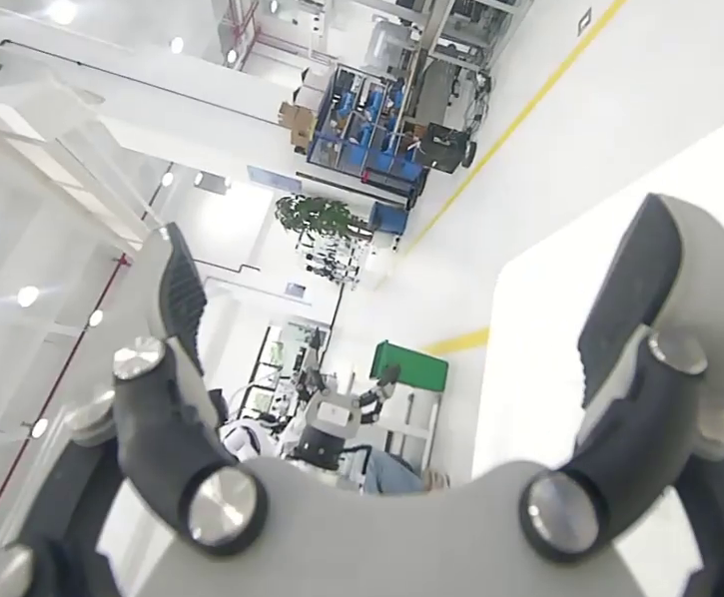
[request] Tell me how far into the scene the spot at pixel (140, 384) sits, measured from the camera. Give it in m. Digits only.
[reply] 0.08
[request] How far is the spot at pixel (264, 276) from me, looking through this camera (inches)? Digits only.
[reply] 271
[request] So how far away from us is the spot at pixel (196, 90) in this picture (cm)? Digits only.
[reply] 442
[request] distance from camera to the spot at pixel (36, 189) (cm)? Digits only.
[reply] 506
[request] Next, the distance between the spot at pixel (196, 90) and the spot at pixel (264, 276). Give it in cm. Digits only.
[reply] 306
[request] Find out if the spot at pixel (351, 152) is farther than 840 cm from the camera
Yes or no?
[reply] No
